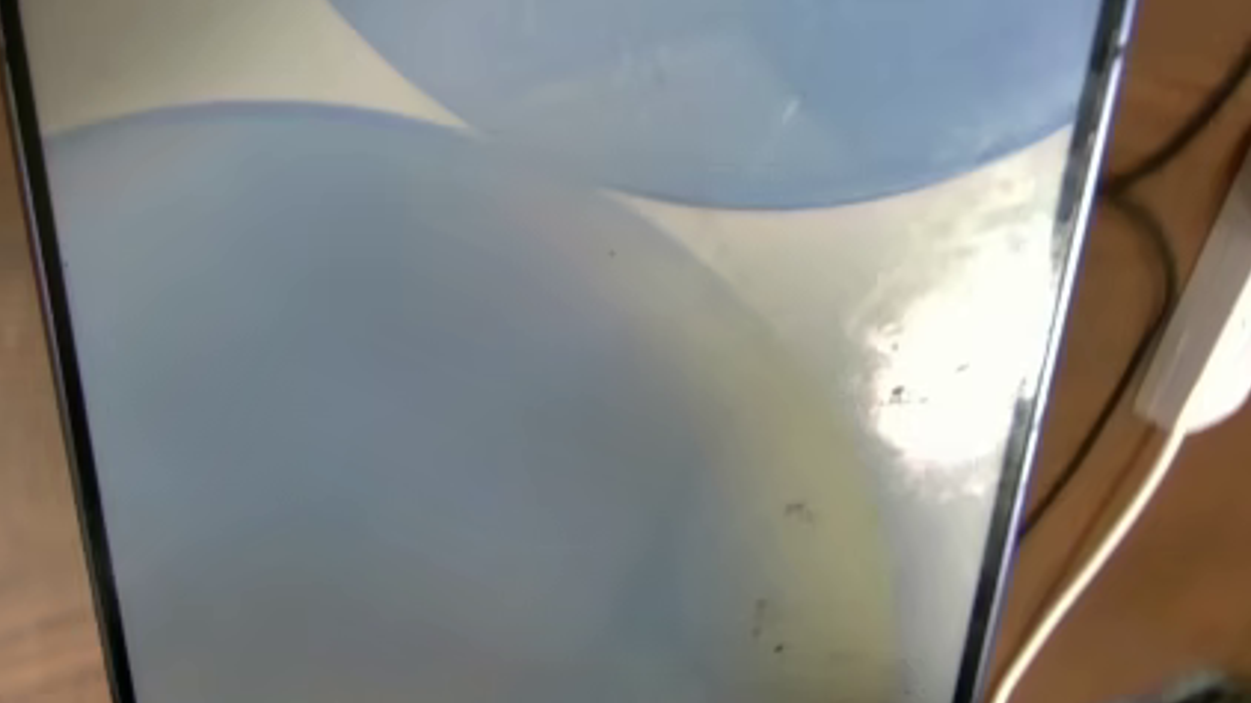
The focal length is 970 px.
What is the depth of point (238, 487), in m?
0.08
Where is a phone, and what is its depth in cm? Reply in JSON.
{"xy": [552, 229], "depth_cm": 7.1}
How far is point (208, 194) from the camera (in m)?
0.07
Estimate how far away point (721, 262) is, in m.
0.07
